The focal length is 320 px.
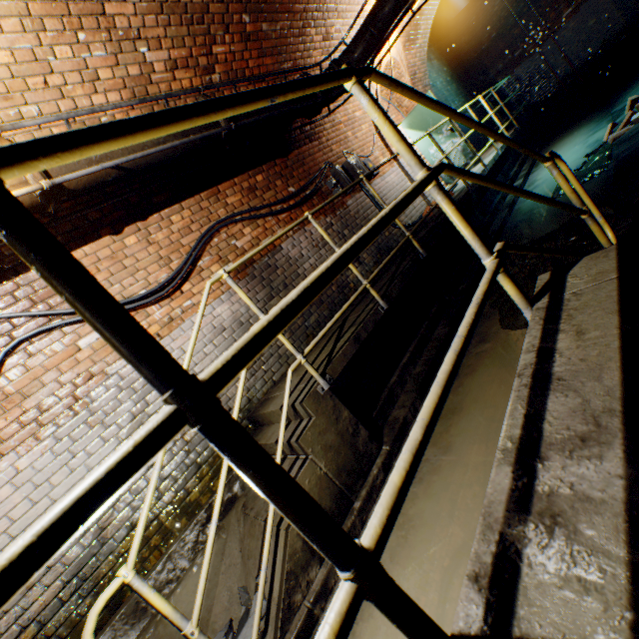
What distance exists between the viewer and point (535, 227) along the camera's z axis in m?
4.86

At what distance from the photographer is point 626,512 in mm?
617

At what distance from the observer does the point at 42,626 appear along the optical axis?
244 cm

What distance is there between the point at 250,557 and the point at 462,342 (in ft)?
8.90

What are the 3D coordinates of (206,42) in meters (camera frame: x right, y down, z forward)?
(-1.35, -3.30, 3.80)

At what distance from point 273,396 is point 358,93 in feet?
9.81

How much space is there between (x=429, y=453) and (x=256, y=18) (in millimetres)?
5566

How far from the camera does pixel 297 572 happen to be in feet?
7.19

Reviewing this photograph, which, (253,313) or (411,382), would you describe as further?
(253,313)

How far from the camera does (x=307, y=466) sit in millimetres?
2479

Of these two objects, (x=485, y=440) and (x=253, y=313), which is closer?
(x=485, y=440)

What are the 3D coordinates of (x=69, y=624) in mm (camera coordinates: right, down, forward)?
(-1966, 2398, 2512)

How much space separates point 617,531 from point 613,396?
35cm

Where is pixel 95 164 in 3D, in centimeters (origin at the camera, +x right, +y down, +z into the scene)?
(-192, -133, 274)

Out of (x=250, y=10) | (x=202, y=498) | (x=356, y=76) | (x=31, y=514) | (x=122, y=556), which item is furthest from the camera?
(x=250, y=10)

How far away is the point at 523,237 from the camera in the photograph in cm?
488

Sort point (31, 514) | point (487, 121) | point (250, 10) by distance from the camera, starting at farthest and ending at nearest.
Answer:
point (487, 121), point (250, 10), point (31, 514)

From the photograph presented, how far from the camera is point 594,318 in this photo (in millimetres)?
1079

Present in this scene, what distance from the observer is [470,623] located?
651 millimetres

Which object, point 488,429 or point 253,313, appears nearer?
point 488,429

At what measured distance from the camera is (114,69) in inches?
125

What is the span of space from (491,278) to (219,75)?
181 inches

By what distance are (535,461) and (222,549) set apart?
121 inches
